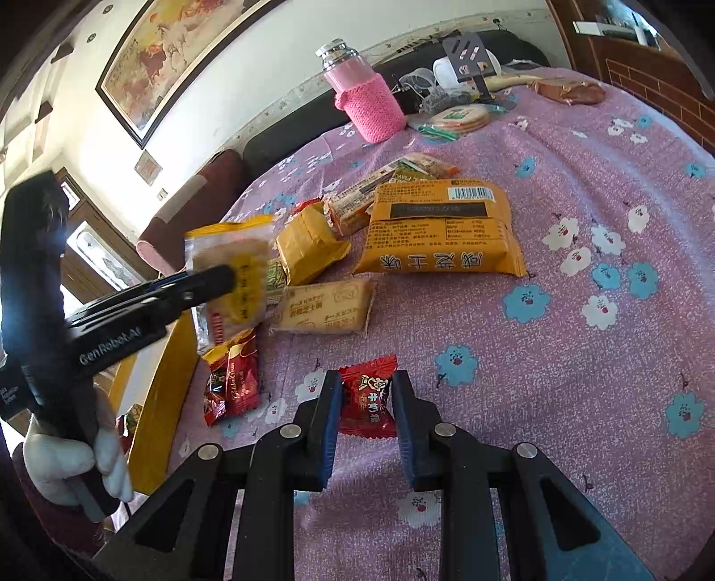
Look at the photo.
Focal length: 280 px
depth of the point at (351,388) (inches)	4.6
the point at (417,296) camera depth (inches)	6.4
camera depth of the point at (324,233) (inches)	8.4
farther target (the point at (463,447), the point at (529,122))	point at (529,122)
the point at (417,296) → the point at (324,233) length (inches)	3.9
